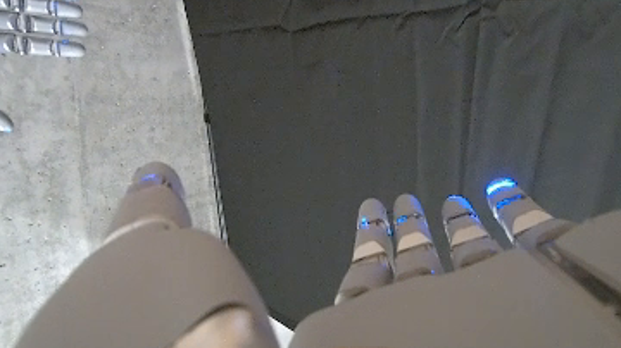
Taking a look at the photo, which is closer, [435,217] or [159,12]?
[435,217]

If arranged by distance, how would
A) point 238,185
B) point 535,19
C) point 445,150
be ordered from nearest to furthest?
point 535,19
point 445,150
point 238,185

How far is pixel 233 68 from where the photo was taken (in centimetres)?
97.9

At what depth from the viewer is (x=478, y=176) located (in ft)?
2.12

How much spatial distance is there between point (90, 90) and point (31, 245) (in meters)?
0.36

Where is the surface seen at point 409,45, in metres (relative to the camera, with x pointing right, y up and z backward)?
(0.169, 0.201, -0.655)

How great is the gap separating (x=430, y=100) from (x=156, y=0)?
802mm

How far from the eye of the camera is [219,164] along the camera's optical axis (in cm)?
114.0

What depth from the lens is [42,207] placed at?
0.90 m

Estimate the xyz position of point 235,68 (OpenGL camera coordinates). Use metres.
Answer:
(-0.191, 0.247, -0.975)

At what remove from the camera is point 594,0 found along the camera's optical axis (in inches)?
19.23

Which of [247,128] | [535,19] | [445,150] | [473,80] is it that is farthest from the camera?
[247,128]

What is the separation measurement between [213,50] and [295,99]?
0.991 ft

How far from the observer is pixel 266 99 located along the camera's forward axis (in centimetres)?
93.3

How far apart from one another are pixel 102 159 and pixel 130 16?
350 millimetres

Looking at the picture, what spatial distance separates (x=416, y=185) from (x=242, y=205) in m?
0.57

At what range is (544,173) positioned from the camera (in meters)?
0.58

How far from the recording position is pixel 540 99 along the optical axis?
0.56m

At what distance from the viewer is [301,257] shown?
1.01 meters

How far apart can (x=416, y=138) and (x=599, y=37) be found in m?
0.29

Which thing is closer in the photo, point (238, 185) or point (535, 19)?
point (535, 19)

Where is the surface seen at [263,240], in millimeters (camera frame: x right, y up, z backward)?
(-138, -177, -1106)

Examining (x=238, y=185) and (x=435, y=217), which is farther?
(x=238, y=185)
